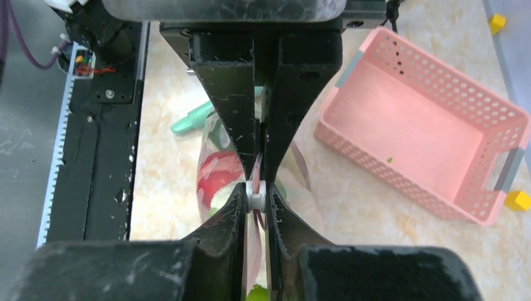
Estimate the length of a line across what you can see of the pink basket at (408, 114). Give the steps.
Physical size ≈ 29.9 cm
Opposite edges: (339, 78), (512, 182)
Size in the image = √((512 − 339)² + (182 − 78)²) = 202 px
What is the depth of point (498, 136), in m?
0.466
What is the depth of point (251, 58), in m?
0.086
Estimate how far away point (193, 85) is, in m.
0.493
